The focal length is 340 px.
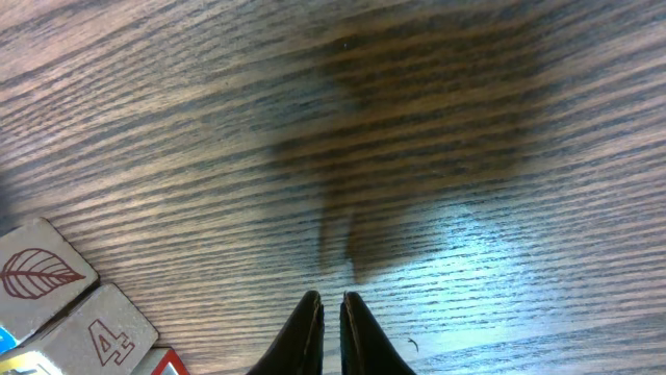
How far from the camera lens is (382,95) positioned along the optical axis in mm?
79

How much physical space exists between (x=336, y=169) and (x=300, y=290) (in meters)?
0.045

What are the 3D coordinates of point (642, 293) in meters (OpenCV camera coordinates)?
(0.082, 0.028, 0.088)

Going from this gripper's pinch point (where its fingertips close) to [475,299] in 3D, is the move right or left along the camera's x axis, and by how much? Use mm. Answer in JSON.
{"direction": "right", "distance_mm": 43}

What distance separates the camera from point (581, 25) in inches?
2.59

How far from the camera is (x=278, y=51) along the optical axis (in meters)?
0.079

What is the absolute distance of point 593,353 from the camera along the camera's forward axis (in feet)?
0.323

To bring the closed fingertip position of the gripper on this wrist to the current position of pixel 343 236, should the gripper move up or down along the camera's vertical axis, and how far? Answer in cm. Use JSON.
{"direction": "up", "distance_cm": 2.0}

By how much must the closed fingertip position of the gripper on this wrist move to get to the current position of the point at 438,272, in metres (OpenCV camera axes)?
(0.031, -0.010, 0.002)

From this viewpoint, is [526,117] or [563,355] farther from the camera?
[563,355]

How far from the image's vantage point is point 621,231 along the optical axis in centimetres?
8.2

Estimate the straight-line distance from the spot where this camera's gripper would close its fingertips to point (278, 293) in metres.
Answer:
0.025

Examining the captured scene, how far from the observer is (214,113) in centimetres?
9.0

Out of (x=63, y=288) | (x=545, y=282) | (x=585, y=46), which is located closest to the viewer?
(x=585, y=46)

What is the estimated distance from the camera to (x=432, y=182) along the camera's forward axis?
86 millimetres

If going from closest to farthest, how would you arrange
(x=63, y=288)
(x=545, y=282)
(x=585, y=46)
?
(x=585, y=46)
(x=545, y=282)
(x=63, y=288)

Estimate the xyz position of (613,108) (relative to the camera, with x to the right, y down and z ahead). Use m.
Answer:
(0.060, -0.016, 0.071)

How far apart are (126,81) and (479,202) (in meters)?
0.099

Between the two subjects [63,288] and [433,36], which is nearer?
[433,36]

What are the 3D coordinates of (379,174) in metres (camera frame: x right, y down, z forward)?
(0.013, -0.003, 0.088)

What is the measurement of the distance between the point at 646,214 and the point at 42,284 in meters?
0.176

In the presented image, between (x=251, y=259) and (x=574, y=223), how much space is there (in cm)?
9.2

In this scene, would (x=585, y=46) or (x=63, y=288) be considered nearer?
(x=585, y=46)

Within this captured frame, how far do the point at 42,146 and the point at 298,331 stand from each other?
0.336 feet

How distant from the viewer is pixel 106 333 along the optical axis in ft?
0.391

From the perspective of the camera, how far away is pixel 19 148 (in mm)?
109

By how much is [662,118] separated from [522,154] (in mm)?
27
